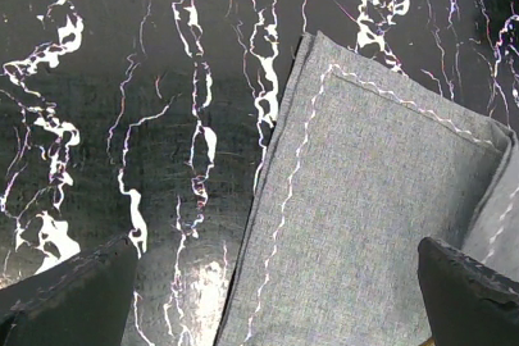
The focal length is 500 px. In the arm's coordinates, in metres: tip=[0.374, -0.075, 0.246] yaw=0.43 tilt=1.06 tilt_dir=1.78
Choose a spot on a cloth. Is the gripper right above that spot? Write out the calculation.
Cloth: pixel (377, 164)
Where the gripper would land: (167, 252)
Error right in the picture ≈ 0.175 m
Error up in the picture ≈ 0.078 m
Picture right, in the arm's axes = (cos(yaw), sin(yaw)) = (cos(0.43), sin(0.43)) = (0.909, 0.417)
Picture up, in the arm's axes = (-sin(yaw), cos(yaw)) = (-0.417, 0.909)
Move = error right × picture right + error up × picture up = 0.175 × (0.909, 0.417) + 0.078 × (-0.417, 0.909) = (0.127, 0.144) m
New position = tip + move = (0.374, -0.075) + (0.127, 0.144) = (0.501, 0.069) m
Distance to move = √(0.127² + 0.144²) = 0.192 m
Lined up (within 0.02 m)? 0.192 ≥ 0.02, so no
